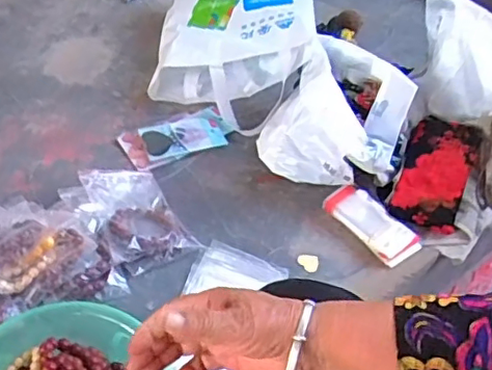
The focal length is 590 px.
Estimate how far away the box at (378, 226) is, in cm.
85.9
